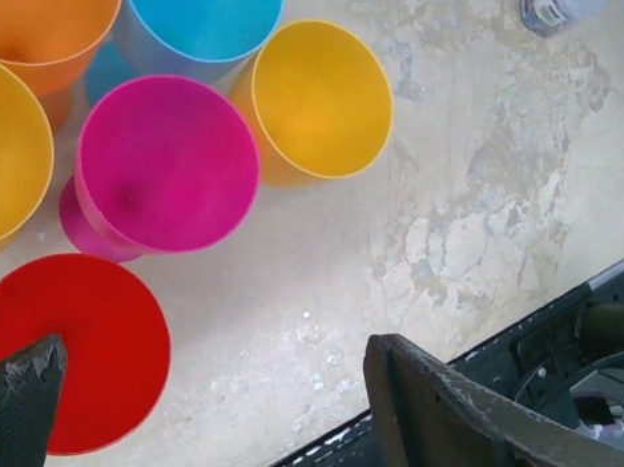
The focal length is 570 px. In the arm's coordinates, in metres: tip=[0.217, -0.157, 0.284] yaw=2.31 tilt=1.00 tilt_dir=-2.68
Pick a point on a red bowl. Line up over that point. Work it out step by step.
Red bowl: at (71, 296)
Going straight down, the gripper lands at: (136, 332)
Error right in the image ≈ -0.028 m
Error up in the image ≈ 0.016 m
Image right, in the arm's axes = (cos(yaw), sin(yaw)) = (cos(2.31), sin(2.31)) = (-0.674, 0.739)
Image up, in the arm's axes = (-sin(yaw), cos(yaw)) = (-0.739, -0.674)
Move = error right × image right + error up × image up = -0.028 × (-0.674, 0.739) + 0.016 × (-0.739, -0.674) = (0.007, -0.031) m
Goal = tip + move = (0.217, -0.157) + (0.007, -0.031) = (0.224, -0.188) m
Length of the move = √(0.007² + (-0.031)²) = 0.032 m
Lined up before moving (within 0.02 m)? 0.032 ≥ 0.02, so no
